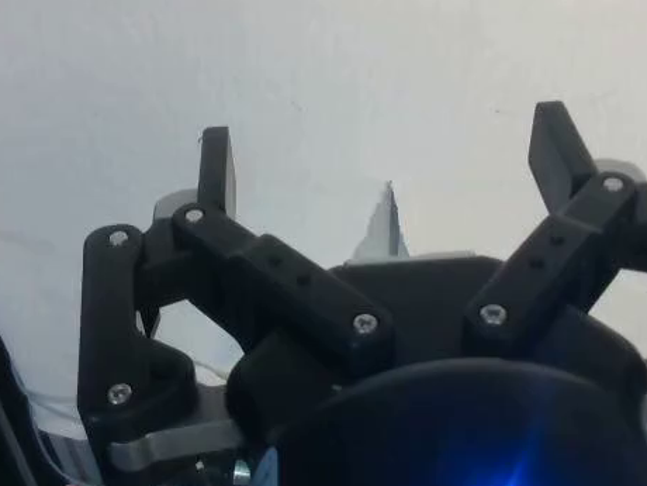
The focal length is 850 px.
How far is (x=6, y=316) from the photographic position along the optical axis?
2.666 ft

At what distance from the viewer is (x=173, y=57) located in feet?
2.00

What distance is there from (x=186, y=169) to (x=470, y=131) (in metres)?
0.23

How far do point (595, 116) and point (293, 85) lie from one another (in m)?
0.23

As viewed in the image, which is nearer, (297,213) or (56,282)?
(297,213)

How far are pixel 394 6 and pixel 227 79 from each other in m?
0.13

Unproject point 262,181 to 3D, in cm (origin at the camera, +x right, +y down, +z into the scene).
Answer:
(-5.0, -5.1, 69.8)

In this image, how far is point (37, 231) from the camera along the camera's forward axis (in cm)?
73.1

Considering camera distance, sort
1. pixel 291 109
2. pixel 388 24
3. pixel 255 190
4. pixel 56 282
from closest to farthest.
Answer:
pixel 388 24
pixel 291 109
pixel 255 190
pixel 56 282

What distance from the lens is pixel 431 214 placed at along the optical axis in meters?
0.73

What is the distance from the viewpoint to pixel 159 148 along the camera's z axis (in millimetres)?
670

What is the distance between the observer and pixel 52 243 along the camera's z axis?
29.18 inches

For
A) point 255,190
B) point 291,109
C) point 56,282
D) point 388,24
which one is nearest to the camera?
point 388,24

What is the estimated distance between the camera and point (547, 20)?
0.60 metres

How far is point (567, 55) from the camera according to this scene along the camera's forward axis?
2.054 feet

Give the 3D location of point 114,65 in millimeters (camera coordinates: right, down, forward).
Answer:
(-151, -128, 613)

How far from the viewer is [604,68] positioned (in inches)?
25.02

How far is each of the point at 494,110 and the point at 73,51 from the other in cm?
31.3

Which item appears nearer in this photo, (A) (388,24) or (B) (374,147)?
(A) (388,24)

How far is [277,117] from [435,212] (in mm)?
167

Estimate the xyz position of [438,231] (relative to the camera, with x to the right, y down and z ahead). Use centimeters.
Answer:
(9.9, -1.0, 74.8)

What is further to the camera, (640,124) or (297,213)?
(297,213)

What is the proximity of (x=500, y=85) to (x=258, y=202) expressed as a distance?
214 mm
